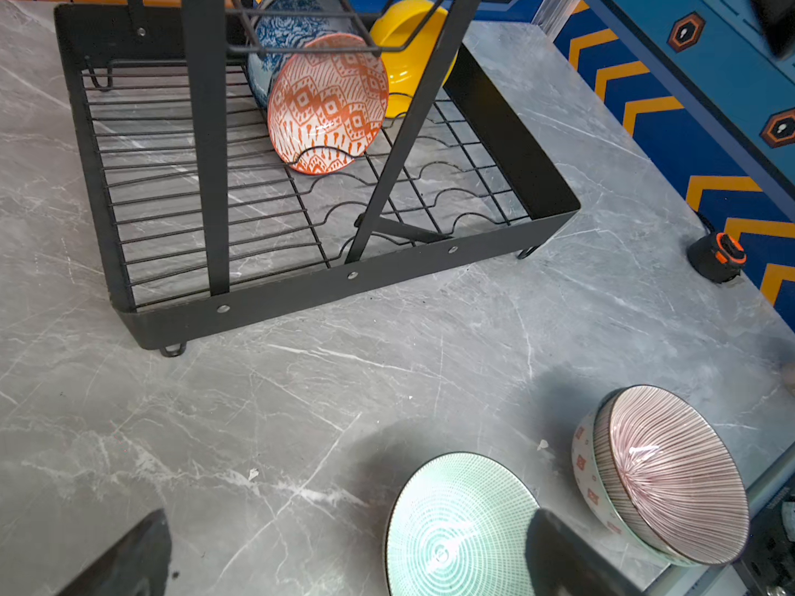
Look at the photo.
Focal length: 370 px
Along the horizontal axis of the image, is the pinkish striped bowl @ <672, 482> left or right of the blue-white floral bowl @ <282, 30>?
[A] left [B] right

B

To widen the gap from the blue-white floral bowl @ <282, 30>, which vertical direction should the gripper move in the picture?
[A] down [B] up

A

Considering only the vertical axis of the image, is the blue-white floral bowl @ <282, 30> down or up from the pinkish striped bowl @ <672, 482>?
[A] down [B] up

B

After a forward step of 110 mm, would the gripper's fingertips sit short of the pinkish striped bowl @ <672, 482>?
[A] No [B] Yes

B

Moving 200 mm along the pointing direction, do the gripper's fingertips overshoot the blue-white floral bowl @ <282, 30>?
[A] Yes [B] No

B

